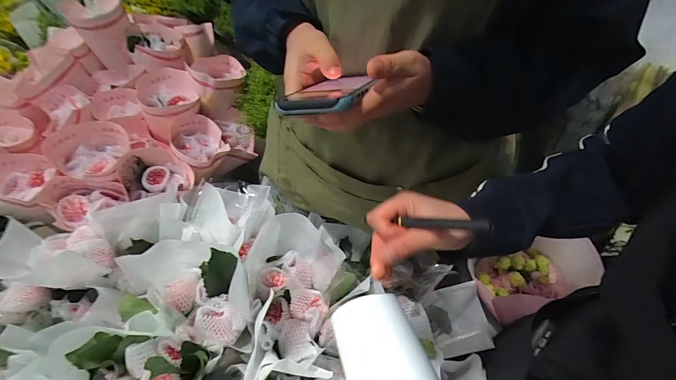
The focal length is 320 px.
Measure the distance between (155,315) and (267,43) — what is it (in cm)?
48.1

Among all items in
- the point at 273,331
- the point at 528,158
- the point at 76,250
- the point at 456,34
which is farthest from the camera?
the point at 528,158

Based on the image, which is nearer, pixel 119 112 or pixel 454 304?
pixel 454 304

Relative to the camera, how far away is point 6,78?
1.134 meters

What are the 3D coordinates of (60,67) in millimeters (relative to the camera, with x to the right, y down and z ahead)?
(-898, -397, 1031)

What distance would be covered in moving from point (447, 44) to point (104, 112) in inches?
41.59

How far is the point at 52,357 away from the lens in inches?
19.08

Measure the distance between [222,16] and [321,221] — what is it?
1249mm

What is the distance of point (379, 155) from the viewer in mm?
458

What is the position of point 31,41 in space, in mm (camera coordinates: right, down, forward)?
(-1189, -576, 1237)

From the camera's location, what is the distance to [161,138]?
960mm

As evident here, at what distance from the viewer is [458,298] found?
0.663m

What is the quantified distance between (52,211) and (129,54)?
568mm

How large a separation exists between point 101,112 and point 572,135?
1306mm

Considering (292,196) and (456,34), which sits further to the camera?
(292,196)

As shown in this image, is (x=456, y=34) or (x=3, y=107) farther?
(x=3, y=107)

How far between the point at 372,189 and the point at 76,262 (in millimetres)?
604

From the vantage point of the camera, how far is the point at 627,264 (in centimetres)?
25.8

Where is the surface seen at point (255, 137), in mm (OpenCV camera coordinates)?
(-256, -164, 989)

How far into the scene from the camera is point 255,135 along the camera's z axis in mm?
982

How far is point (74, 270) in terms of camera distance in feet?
2.077

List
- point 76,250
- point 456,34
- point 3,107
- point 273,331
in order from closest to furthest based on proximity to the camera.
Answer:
point 456,34 < point 273,331 < point 76,250 < point 3,107

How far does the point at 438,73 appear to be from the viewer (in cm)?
37.5
